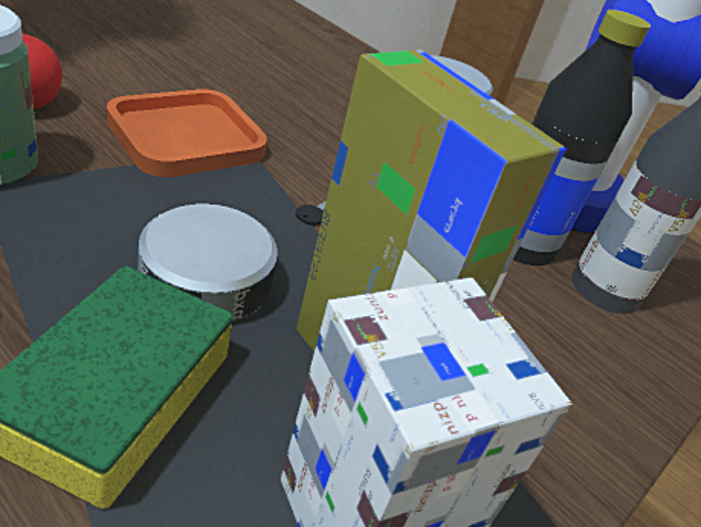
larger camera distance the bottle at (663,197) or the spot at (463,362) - the bottle at (663,197)
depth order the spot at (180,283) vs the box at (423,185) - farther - the spot at (180,283)
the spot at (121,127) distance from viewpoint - 20.4 inches
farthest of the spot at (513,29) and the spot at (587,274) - the spot at (513,29)
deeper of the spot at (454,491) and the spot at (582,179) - the spot at (582,179)
